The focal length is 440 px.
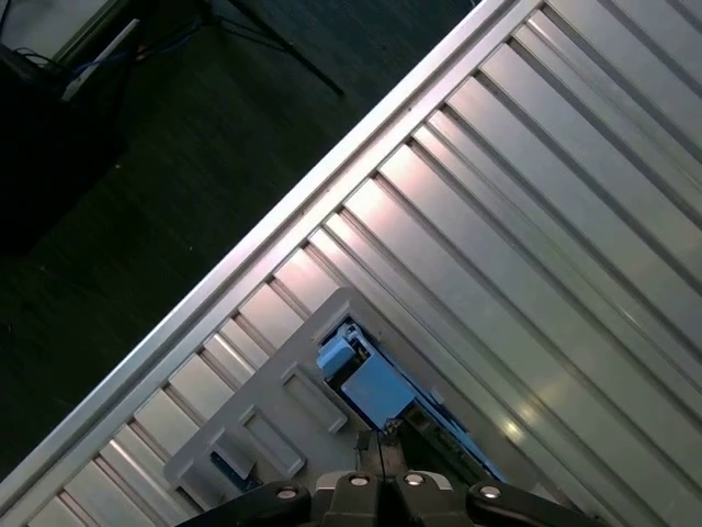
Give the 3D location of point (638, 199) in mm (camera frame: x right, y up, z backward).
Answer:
(233, 56, -348)

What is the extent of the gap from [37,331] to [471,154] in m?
1.26

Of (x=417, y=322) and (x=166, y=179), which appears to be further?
(x=166, y=179)

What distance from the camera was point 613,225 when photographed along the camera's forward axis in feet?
1.14

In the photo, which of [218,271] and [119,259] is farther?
[119,259]

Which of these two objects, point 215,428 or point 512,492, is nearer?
point 512,492

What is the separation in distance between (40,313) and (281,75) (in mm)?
918

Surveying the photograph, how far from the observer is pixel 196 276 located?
3.791 ft

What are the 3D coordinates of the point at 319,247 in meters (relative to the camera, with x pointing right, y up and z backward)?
(-0.025, 0.017, -0.349)

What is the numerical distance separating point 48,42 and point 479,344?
1.25 m

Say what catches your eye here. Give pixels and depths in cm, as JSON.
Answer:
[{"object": "disk", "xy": [368, 387], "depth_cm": 19.0}]

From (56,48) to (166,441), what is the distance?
113.0cm

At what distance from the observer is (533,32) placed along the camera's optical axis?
35.5 cm

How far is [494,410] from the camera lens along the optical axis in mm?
342

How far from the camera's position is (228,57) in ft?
3.91

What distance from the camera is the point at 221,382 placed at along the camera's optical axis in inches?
13.51

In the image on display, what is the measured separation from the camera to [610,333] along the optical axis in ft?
1.13

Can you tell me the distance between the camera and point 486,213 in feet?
1.15
